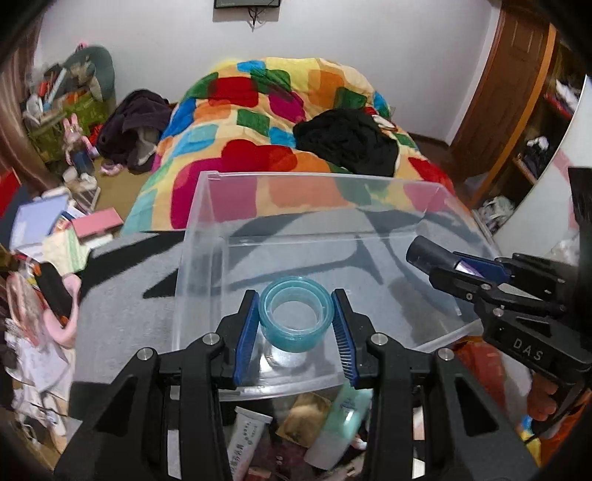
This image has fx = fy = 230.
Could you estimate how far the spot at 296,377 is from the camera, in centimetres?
approx. 14.3 centimetres
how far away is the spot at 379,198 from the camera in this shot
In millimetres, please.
approx. 223 millimetres
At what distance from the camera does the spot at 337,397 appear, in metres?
approx. 0.128 metres
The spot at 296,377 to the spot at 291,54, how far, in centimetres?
approx. 170.7 centimetres
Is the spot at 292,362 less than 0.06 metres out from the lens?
no
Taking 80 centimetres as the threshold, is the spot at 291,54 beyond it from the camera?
yes
